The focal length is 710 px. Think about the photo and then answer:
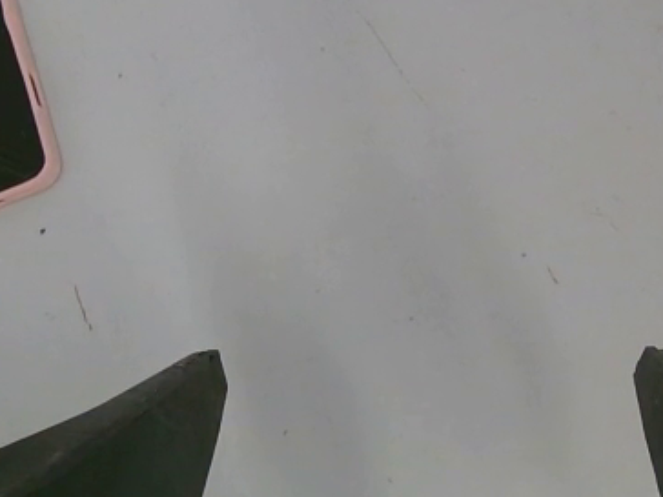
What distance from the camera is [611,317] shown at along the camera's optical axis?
334 millimetres

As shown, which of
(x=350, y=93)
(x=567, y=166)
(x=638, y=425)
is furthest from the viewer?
(x=350, y=93)

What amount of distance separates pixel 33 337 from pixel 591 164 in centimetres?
29.9

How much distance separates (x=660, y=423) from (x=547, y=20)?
0.294 m

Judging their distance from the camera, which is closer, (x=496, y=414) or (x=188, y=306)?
(x=496, y=414)

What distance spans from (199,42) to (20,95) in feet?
0.321

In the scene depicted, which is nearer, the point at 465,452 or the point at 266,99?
the point at 465,452

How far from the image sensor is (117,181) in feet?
1.302

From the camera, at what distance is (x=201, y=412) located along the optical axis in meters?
0.141

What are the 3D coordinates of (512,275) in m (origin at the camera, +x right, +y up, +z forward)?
(0.090, -0.014, 0.347)

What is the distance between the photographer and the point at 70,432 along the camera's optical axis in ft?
0.347

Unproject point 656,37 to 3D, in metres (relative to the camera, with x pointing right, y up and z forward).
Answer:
(0.171, 0.112, 0.357)

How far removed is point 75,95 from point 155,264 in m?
0.107

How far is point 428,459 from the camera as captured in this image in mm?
338

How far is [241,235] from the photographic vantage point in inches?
14.89

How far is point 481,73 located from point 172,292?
19.7 centimetres

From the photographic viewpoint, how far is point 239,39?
15.78 inches

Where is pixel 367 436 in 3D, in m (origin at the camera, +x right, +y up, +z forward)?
(0.018, -0.092, 0.346)

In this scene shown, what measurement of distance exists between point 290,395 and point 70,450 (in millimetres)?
263

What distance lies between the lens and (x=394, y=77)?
1.247 feet

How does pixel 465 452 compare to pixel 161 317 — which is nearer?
pixel 465 452

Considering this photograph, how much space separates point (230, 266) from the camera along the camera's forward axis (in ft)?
1.234

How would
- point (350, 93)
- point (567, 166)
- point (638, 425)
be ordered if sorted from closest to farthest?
point (638, 425) → point (567, 166) → point (350, 93)
